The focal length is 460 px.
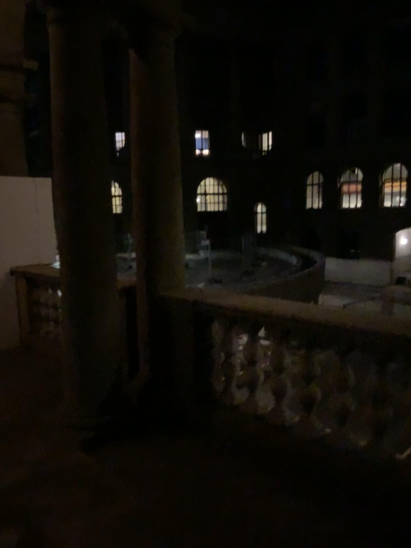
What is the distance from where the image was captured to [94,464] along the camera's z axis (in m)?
2.94

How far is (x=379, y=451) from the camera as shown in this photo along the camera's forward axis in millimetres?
2547

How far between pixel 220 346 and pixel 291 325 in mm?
760

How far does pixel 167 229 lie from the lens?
12.0ft

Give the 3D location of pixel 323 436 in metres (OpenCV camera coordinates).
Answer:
(0.72, 1.02, 2.78)

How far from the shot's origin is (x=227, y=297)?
325cm

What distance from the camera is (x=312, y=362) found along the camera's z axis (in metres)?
2.80

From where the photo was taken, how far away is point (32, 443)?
3230 mm

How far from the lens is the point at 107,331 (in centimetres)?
336

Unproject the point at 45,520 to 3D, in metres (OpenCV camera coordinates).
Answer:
(-0.84, 1.33, 2.43)

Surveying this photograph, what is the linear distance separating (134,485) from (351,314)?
160 centimetres

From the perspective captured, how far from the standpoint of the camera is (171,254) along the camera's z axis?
3.69 meters

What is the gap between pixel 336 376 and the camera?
270 centimetres

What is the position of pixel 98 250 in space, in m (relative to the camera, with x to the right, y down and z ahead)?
(-0.74, -0.12, 3.20)
